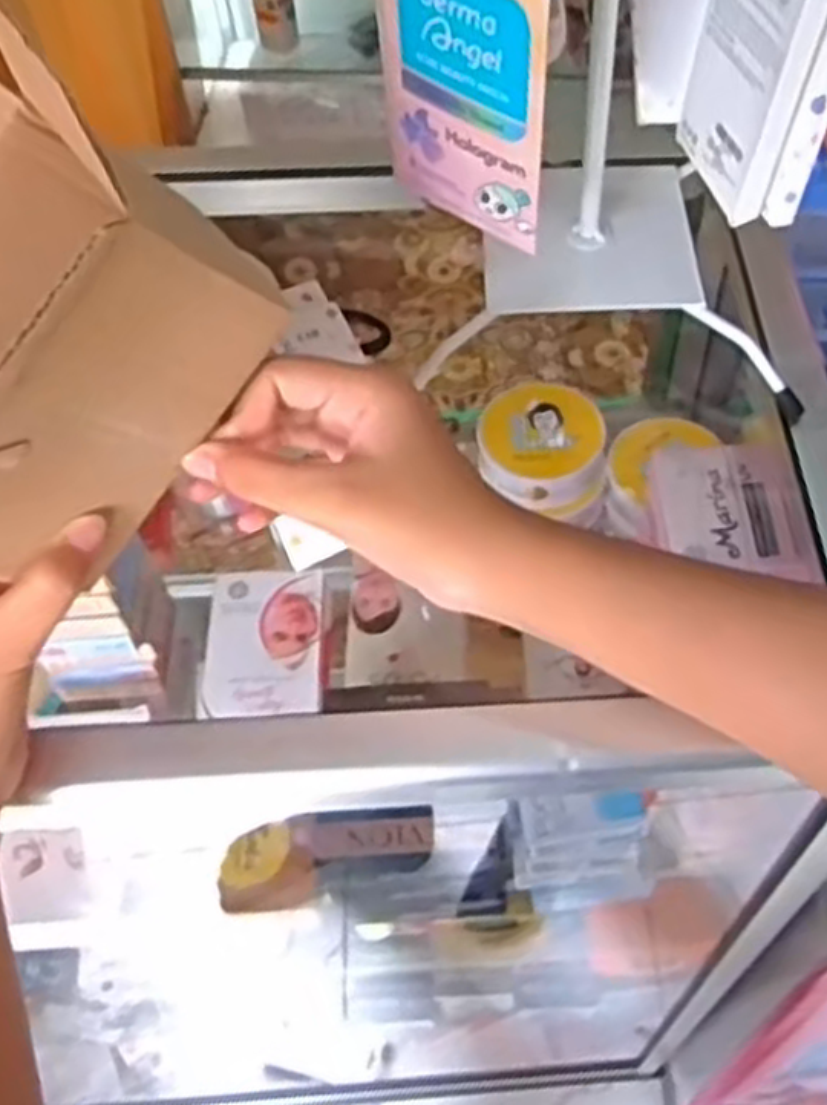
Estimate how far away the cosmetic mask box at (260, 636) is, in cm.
65.1
